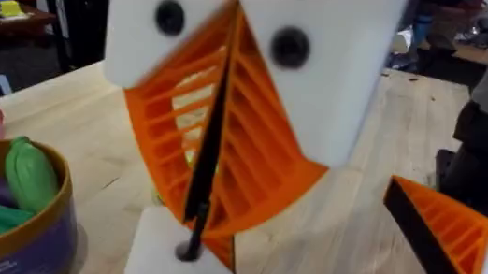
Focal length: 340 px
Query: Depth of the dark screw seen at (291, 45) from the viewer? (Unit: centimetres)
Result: about 10.5 centimetres
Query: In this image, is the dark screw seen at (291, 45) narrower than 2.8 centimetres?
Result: yes
